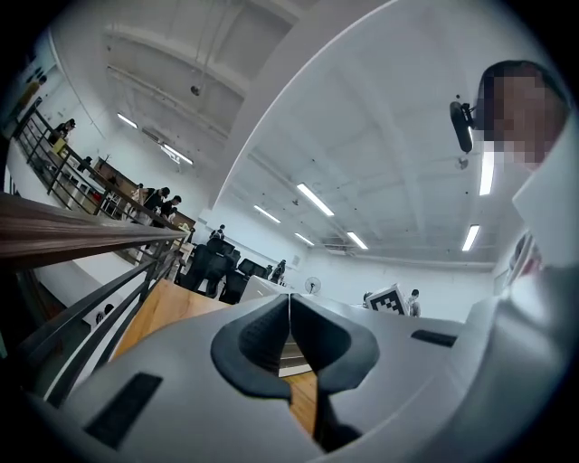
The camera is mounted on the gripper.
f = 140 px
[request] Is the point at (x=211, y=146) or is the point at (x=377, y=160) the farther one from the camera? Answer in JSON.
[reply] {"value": "point at (x=211, y=146)"}
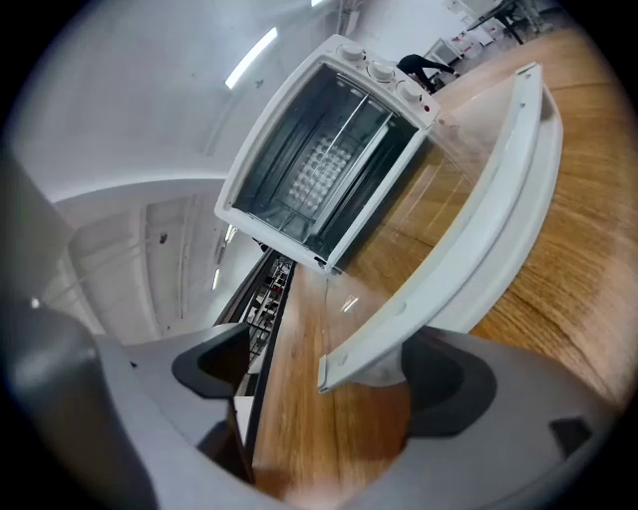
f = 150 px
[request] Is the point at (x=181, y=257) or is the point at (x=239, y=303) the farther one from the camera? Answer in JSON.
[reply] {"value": "point at (x=181, y=257)"}
